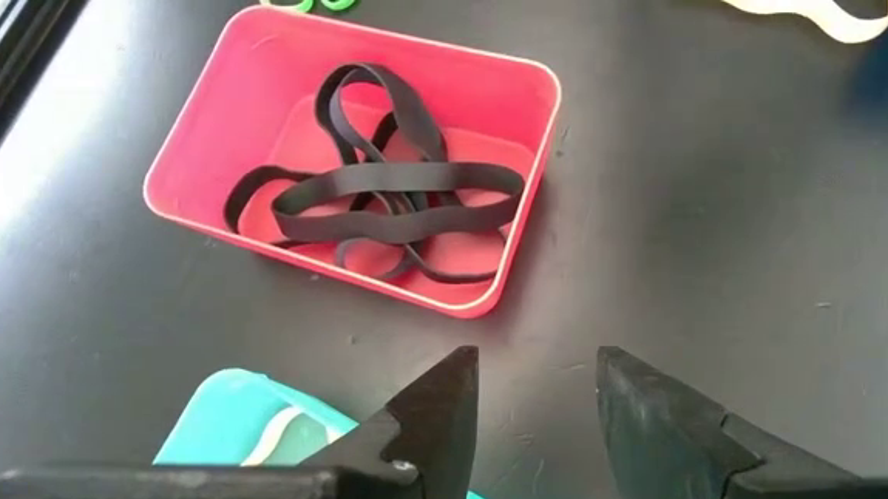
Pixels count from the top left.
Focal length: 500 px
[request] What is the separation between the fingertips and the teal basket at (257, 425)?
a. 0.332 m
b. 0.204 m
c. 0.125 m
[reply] b
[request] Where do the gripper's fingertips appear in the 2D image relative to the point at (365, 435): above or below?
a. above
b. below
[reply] a
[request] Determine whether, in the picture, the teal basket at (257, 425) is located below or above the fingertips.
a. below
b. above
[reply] a
